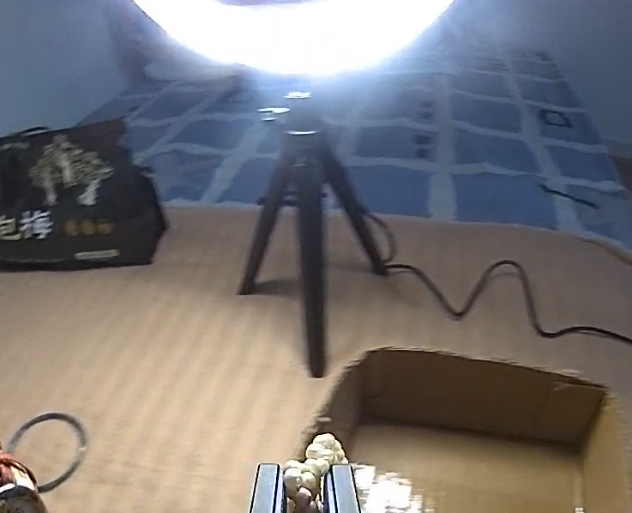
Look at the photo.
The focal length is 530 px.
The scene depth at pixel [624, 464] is 23.2 centimeters.
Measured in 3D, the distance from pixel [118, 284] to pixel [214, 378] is 17.4 centimeters.
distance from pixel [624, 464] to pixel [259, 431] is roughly 23.6 centimeters
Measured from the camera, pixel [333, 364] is 39.5 centimeters away.
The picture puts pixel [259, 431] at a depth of 34.6 centimeters.
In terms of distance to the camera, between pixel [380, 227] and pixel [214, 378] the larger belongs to pixel [380, 227].
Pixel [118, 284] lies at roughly 49.8 centimeters from the camera.
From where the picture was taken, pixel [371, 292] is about 46.4 centimeters away.
